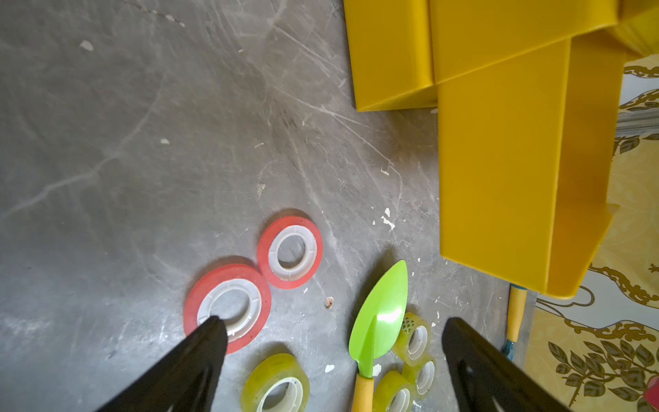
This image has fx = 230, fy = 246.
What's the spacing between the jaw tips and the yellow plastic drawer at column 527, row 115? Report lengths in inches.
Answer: 5.1 in
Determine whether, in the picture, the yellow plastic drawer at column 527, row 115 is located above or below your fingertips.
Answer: above
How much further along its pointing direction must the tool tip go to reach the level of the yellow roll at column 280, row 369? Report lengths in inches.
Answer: 1.4 in
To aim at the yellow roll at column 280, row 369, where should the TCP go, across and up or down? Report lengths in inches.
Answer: 1.5 in left; 3.7 in down
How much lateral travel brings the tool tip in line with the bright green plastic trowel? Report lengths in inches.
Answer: 2.0 in right
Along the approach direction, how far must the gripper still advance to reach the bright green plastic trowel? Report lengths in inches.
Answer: 3.9 in
